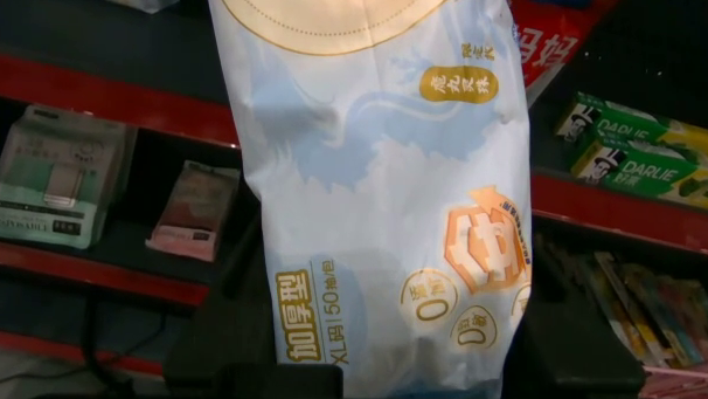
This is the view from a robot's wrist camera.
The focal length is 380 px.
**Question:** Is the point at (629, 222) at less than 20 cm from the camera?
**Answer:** No.

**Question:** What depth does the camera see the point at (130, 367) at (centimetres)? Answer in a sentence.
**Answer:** The point at (130, 367) appears at a camera distance of 95.8 cm.

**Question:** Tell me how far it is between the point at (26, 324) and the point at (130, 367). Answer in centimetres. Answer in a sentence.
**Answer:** Measured in 3D, the distance from the point at (26, 324) to the point at (130, 367) is 26.2 cm.

